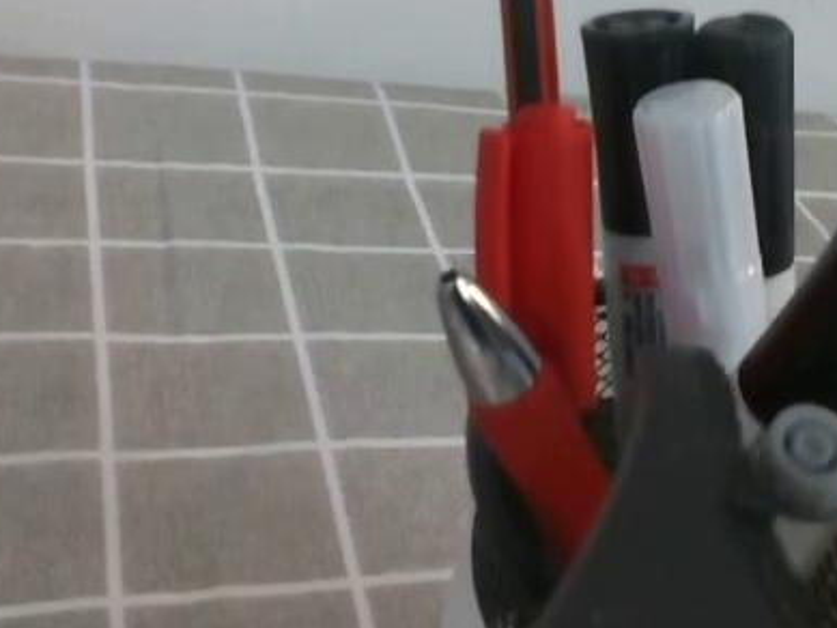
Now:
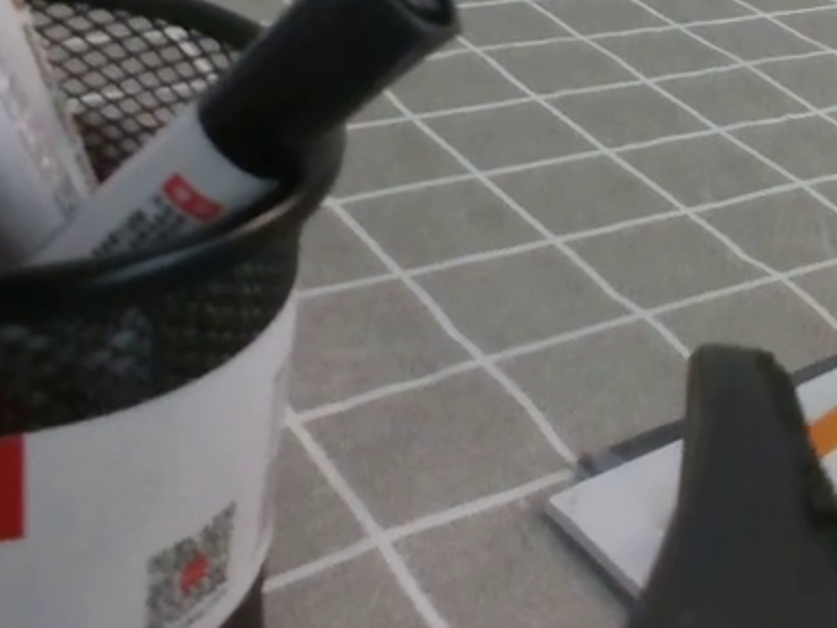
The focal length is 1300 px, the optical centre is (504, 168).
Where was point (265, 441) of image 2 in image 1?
out of view
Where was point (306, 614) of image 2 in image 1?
out of view
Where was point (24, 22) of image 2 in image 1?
hidden
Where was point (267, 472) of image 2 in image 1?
out of view
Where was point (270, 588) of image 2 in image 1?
out of view
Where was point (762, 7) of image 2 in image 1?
out of view
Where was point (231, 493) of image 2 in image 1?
out of view
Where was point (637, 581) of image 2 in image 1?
on the gripper
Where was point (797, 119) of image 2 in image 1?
out of view
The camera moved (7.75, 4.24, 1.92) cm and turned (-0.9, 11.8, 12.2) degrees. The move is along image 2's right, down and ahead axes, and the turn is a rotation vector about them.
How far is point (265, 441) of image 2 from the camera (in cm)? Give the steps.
Match in image 1: out of view, so can't triangulate
Estimated depth ~ 18.9 cm
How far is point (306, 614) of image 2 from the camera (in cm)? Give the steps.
Match in image 1: out of view, so can't triangulate
Estimated depth ~ 23.4 cm
